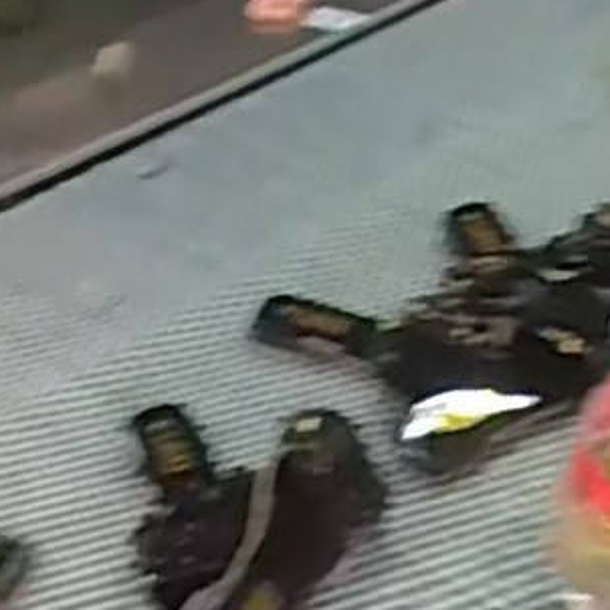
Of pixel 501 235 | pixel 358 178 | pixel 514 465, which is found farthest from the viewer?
pixel 358 178

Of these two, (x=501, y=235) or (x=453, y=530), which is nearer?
(x=453, y=530)

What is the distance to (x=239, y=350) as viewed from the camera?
1121 mm

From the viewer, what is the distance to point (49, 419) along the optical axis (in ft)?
3.505

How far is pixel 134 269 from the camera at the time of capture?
1.247 metres

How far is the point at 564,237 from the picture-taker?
1181 millimetres

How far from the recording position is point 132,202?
1.340 metres

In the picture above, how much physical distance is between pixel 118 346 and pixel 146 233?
0.182 m

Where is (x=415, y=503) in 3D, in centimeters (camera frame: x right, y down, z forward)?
(8.0, 14.4, 93.9)

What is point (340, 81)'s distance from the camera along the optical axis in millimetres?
1600

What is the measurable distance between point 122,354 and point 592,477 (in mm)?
549

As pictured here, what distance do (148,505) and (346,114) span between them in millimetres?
708

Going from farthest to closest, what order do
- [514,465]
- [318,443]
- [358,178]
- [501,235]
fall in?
[358,178] → [501,235] → [514,465] → [318,443]

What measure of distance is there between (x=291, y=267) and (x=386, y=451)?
0.270 meters

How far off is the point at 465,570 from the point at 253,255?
45.1 centimetres

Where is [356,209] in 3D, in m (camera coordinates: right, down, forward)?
(0.051, -0.093, 1.310)

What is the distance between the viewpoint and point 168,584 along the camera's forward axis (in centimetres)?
87.2

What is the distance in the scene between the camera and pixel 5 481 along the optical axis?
101.0cm

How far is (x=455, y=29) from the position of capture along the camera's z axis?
169.2 cm

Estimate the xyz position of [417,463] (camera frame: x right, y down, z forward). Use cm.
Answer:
(8.6, 12.1, 99.3)

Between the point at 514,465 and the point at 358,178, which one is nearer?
the point at 514,465

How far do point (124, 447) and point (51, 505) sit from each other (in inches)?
3.10

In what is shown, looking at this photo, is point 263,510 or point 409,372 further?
point 409,372
